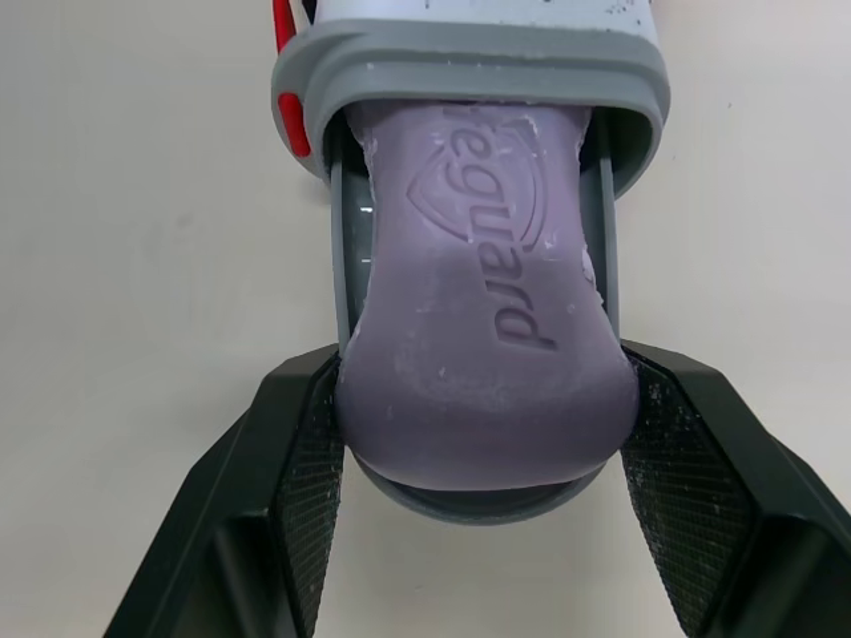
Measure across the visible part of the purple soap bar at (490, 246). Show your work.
Real span: about 6.0 cm
Endpoints: (484, 489), (495, 105)
Span in pixels = sqrt((495 - 484)^2 + (489 - 105)^2) = 384 px
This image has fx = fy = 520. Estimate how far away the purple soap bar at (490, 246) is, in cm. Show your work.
Depth = focal length * real span / span in pixels = 520 * 6.0 / 384 = 8.1 cm
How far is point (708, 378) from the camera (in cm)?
7.5
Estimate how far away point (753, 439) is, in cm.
6.4
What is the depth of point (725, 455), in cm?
6.2
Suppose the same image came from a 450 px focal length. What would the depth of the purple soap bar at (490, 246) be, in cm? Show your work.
Depth = focal length * real span / span in pixels = 450 * 6.0 / 384 = 7.0 cm
